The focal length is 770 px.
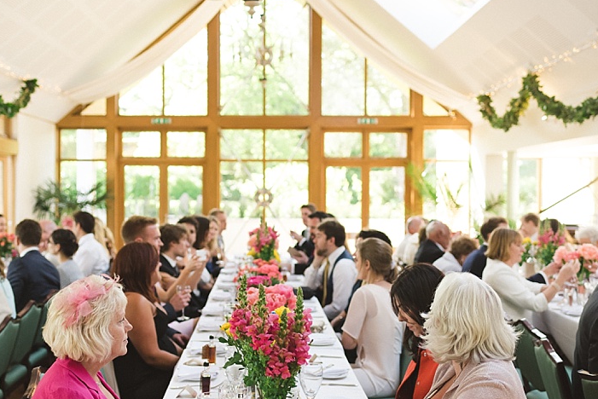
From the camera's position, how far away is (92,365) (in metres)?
2.74

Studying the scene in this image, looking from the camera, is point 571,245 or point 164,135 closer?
point 571,245

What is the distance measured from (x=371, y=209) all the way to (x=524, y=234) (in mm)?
5709

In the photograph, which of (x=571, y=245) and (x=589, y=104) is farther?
(x=589, y=104)

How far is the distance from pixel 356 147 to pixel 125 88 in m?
4.61

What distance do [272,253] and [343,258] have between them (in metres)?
1.27

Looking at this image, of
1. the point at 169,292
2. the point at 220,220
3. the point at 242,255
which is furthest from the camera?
the point at 242,255

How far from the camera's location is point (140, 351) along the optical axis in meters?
4.28

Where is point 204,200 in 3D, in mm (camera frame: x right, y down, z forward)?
(-1862, 25, 15114)

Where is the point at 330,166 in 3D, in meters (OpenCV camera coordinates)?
(0.62, -0.65, 15.25)

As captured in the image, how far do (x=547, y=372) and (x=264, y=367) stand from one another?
2241 mm

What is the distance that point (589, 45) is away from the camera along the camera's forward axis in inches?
347

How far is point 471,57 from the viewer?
12.2 meters

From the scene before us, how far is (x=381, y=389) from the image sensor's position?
4.56 metres

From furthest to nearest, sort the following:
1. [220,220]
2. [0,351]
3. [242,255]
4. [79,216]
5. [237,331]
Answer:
1. [242,255]
2. [220,220]
3. [79,216]
4. [0,351]
5. [237,331]

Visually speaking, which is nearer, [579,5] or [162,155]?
[579,5]

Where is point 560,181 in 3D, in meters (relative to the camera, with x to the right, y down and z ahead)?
(5.47, -0.38, 16.45)

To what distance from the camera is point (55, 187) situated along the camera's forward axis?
1406 cm

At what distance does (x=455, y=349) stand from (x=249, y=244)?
557 centimetres

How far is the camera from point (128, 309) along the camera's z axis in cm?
425

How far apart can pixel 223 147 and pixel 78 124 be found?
2.84 metres

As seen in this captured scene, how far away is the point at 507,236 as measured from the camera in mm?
5959

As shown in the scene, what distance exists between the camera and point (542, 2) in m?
8.88
